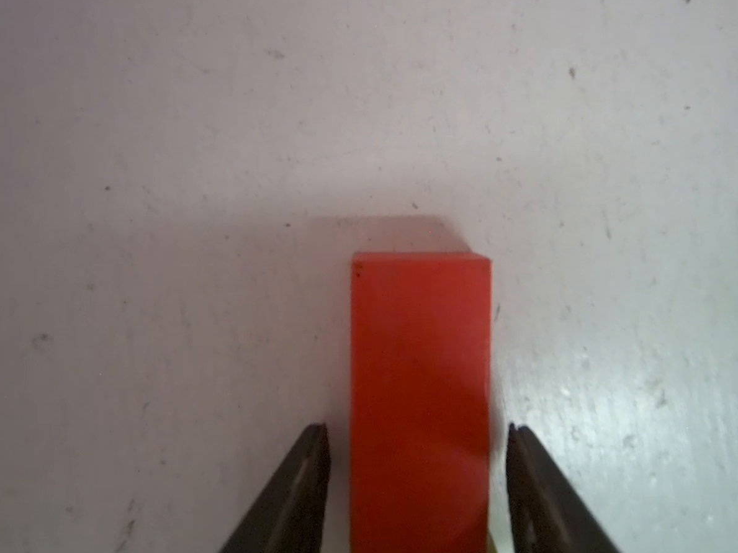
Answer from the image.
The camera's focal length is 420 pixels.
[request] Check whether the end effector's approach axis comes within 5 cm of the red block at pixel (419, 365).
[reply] yes
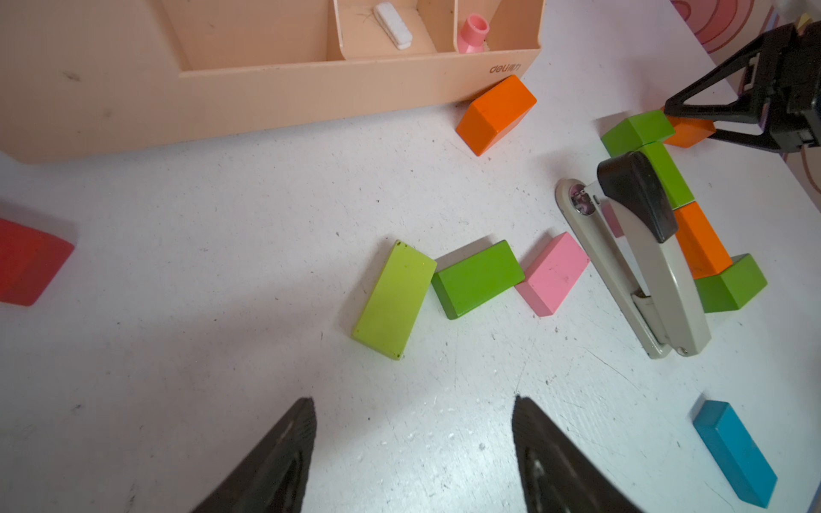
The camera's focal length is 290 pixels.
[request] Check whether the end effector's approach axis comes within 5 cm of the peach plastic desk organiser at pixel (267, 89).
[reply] no
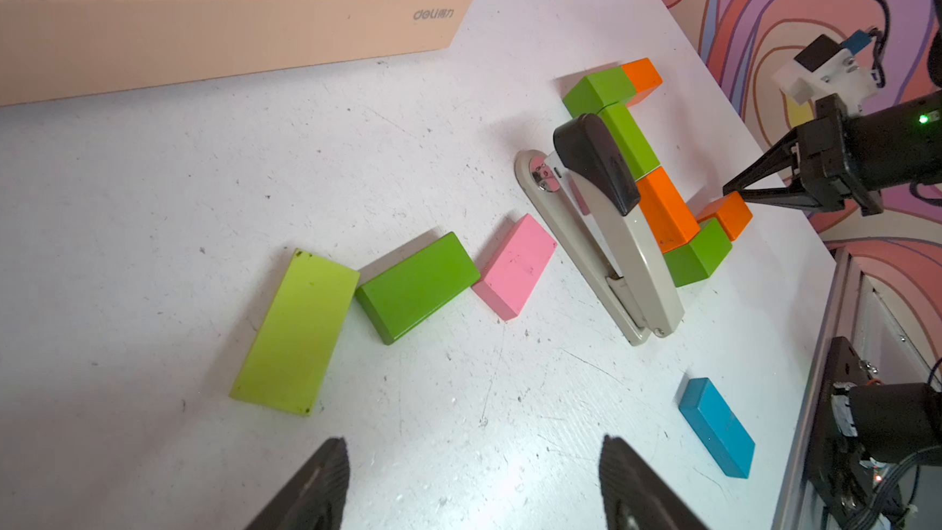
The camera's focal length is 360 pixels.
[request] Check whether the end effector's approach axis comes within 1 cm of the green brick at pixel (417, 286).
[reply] no
